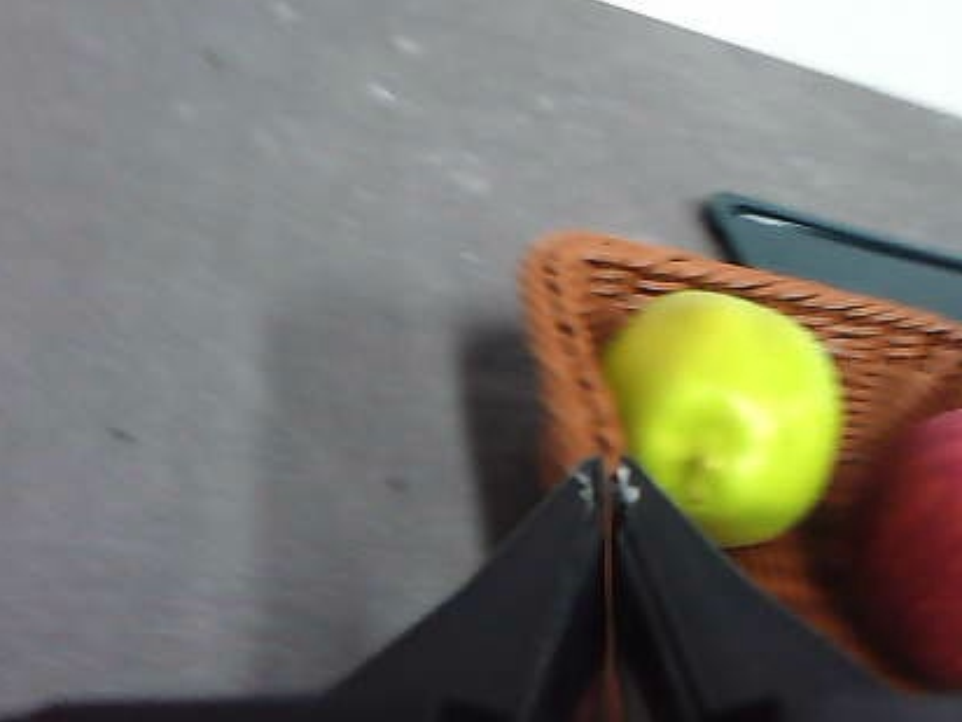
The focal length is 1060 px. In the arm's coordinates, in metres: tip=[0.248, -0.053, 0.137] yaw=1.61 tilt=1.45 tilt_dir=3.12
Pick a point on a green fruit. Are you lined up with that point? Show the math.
Green fruit: pixel (727, 414)
Where the gripper would land if it went straight down: below the image
Gap right in the image ~ 0.054 m
Gap up in the image ~ 0.111 m
Image right, in the arm's axes = (cos(yaw), sin(yaw)) = (cos(1.61), sin(1.61)) = (-0.039, 0.999)
Image up, in the arm's axes = (-sin(yaw), cos(yaw)) = (-0.999, -0.039)
Move = gap right * image right + gap up * image up = 0.054 * (-0.039, 0.999) + 0.111 * (-0.999, -0.039) = (-0.113, 0.050) m
New position = tip + move = (0.248, -0.053) + (-0.113, 0.050) = (0.135, -0.003) m
Length of the move = sqrt((-0.113)**2 + 0.050**2) = 0.124 m
Lined up (within 0.02 m)? 0.124 >= 0.02, so no
